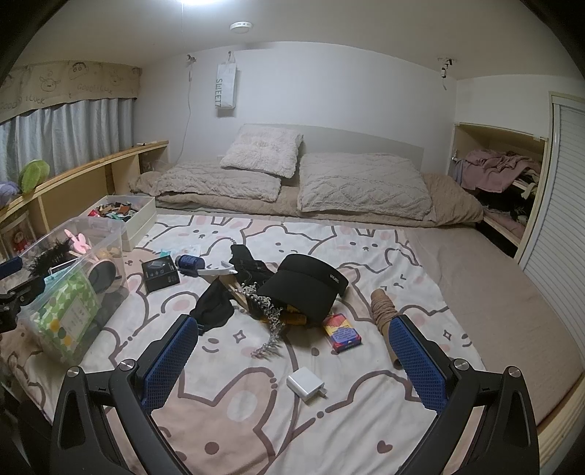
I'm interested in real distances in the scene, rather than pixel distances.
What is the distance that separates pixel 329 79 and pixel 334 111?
0.216 meters

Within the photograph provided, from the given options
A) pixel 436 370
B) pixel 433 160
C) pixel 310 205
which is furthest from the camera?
pixel 433 160

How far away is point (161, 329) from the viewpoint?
1.370 feet

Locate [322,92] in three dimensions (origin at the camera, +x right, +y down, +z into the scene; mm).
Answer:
(165, -933, 1086)

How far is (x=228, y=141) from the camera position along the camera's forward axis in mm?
1269

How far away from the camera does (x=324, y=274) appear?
0.489 m

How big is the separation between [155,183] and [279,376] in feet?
3.611

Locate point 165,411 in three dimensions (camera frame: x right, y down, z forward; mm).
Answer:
(-216, 269, 257)

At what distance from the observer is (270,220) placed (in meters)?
0.928

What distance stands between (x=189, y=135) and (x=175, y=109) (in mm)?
234

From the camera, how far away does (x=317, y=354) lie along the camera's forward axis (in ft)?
1.336

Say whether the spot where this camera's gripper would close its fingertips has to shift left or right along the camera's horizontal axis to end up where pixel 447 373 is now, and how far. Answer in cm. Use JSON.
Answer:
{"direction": "right", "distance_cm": 5.4}

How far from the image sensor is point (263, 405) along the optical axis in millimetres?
304

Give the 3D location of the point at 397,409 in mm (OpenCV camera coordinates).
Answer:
(176, 270, 285)

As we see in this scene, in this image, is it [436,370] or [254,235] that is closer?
[436,370]

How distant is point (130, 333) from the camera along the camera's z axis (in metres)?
0.389

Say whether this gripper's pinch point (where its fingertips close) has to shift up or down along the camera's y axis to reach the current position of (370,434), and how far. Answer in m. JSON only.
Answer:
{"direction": "down", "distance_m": 0.251}

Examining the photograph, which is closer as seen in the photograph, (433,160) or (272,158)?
(272,158)

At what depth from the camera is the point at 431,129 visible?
112.6 centimetres

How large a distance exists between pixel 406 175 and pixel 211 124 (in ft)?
3.935

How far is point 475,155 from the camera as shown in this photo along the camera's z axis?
3.112 ft

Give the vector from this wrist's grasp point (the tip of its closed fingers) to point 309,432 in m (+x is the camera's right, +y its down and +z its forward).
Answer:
(0.021, 0.244, 0.135)

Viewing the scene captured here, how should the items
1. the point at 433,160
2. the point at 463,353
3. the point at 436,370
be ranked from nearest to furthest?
the point at 436,370
the point at 463,353
the point at 433,160

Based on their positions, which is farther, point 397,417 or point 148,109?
point 148,109

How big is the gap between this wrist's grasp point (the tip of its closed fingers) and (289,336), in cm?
34.8

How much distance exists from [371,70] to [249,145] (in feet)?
2.912

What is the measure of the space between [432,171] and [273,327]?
1.471 m
